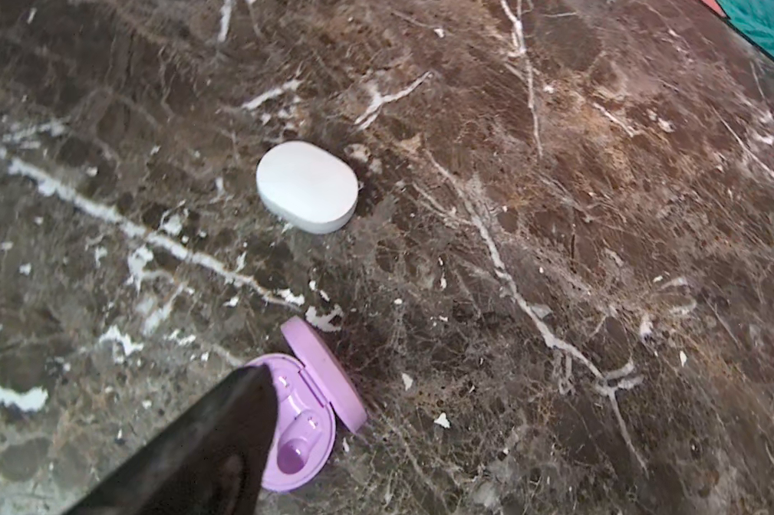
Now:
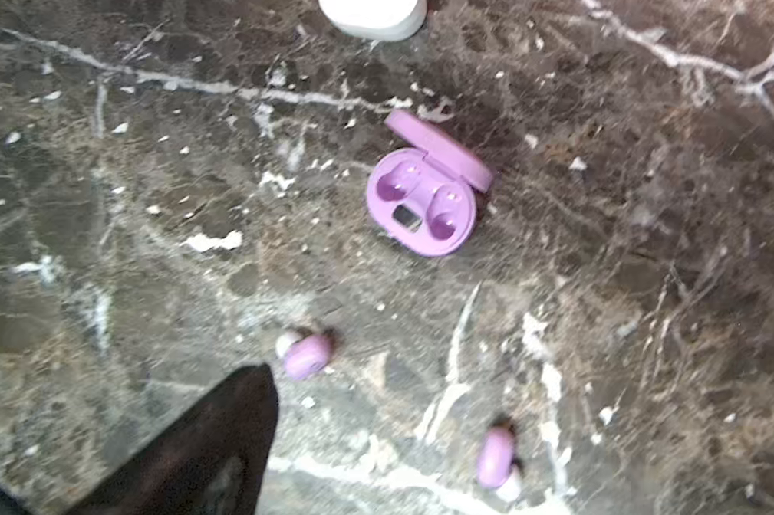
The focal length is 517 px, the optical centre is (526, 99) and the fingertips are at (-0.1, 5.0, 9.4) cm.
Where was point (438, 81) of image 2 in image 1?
[337, 287]
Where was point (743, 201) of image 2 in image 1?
[577, 504]
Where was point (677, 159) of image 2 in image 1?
[532, 443]
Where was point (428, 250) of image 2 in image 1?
[271, 481]
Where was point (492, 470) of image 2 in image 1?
out of view
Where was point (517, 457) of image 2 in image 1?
out of view
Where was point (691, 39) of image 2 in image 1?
[569, 326]
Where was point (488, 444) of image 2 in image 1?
out of view
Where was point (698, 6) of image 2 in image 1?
[581, 297]
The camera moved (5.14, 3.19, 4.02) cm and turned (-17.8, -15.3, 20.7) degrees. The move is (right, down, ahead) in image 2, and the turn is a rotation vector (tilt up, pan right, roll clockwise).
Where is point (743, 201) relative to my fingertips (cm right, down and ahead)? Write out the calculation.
Same point in image 1: (577, 504)
Lens distortion: small, but non-square pixels can throw off triangulation
Depth by eye ≈ 26.5 cm
Right of the camera ≈ 11.1 cm
Down from the camera ≈ 4.9 cm
From the fingertips = (right, down, depth) - fingertips = (11.1, 4.9, 26.5) - (-0.1, 5.0, 9.4) = (11.2, -0.1, 17.1) cm
Would closing now pinch that exact spot? no
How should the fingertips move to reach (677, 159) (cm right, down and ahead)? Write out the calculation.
Same point in image 1: (532, 443)
Lens distortion: small, but non-square pixels can throw off triangulation
Depth by eye ≈ 27.4 cm
Right of the camera ≈ 8.0 cm
Down from the camera ≈ 3.0 cm
From the fingertips = (right, down, depth) - fingertips = (8.0, 3.0, 27.4) - (-0.1, 5.0, 9.4) = (8.1, -2.0, 18.0) cm
Would closing now pinch that exact spot? no
